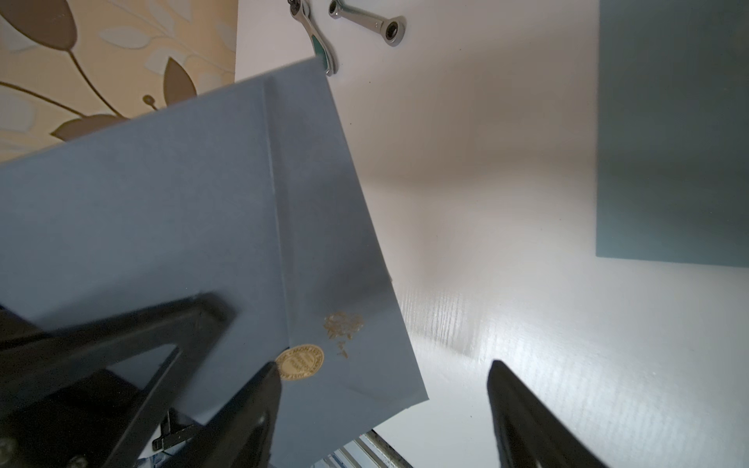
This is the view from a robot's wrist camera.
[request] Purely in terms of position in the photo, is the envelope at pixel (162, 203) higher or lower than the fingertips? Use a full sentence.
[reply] The envelope at pixel (162, 203) is higher in the photo.
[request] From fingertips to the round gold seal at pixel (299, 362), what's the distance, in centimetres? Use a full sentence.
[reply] From the fingertips, the distance to the round gold seal at pixel (299, 362) comes to 6 centimetres.
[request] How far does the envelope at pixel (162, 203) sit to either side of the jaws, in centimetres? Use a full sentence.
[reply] The left/right displacement of the envelope at pixel (162, 203) relative to the tool tip is 7 centimetres left.
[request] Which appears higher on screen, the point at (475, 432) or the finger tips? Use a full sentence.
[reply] In the frame, the finger tips appear higher than the point at (475, 432).
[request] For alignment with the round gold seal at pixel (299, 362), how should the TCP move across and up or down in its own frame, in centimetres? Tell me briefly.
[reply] Go 4 centimetres left and 3 centimetres down.
